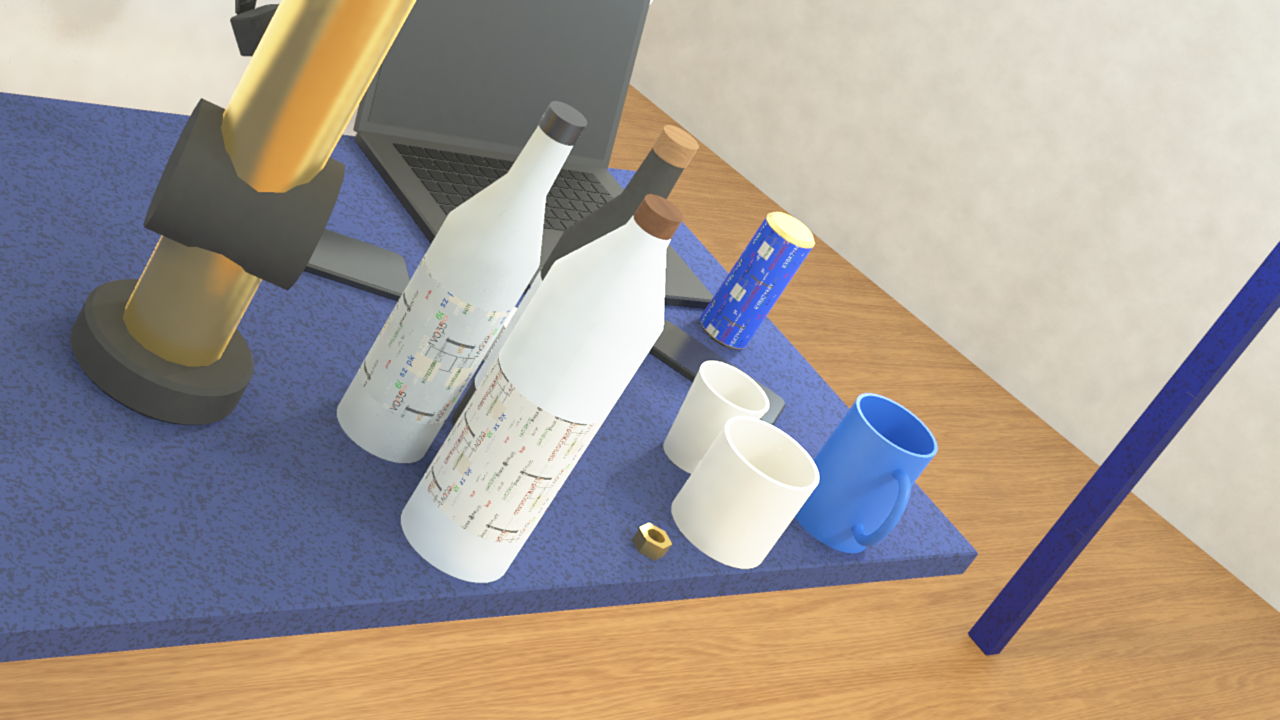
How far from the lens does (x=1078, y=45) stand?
14.384 feet

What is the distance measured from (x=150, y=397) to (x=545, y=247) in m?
0.600

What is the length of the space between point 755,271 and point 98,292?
2.328ft

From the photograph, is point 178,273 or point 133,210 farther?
point 133,210

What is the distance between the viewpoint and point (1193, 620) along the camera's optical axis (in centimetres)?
415.8

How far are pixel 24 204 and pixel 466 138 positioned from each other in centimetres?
56.2

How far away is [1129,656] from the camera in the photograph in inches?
153.26

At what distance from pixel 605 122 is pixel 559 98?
0.072 metres

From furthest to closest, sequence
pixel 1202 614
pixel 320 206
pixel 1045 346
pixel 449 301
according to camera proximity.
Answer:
pixel 1045 346, pixel 1202 614, pixel 449 301, pixel 320 206

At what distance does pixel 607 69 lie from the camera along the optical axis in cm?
220.4

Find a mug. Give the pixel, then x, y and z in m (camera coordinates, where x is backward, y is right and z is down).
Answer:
[741, 496], at (-1.725, 0.081, 0.110)

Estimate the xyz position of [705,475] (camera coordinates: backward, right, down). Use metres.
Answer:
(-1.747, 0.053, 0.094)

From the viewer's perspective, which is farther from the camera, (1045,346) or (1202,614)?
(1045,346)

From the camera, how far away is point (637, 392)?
191.4 centimetres

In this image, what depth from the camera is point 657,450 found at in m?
1.848

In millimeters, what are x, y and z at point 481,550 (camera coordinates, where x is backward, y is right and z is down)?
(-1535, -113, 136)

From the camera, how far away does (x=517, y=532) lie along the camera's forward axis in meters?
1.537

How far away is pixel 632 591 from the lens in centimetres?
167.6
